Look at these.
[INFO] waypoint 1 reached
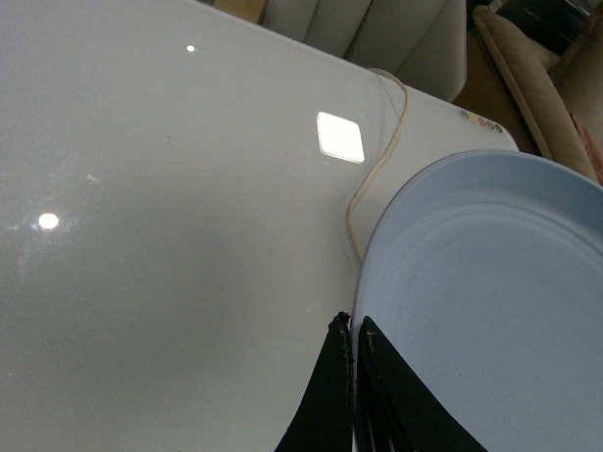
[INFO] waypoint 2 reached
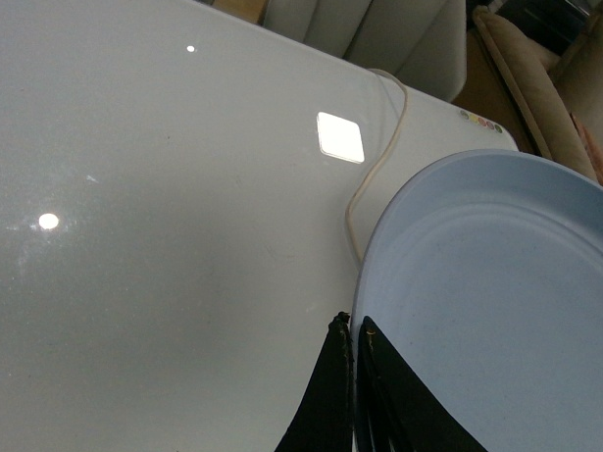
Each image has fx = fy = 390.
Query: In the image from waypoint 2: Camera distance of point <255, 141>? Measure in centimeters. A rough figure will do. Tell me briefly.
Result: 49 centimetres.
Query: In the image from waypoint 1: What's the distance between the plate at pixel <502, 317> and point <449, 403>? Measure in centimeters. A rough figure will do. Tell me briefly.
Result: About 4 centimetres apart.
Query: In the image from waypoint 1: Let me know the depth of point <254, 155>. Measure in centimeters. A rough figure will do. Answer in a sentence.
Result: The camera is 48 centimetres from point <254, 155>.
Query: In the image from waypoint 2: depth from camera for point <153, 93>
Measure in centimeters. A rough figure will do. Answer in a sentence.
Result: It's 46 centimetres away.
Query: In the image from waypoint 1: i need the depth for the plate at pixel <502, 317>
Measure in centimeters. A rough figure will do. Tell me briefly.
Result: Around 14 centimetres.
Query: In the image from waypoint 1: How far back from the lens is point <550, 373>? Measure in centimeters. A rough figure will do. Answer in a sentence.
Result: The depth is 13 centimetres.
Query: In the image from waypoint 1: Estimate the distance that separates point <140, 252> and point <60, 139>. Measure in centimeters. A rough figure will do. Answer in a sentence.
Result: My estimate is 14 centimetres.
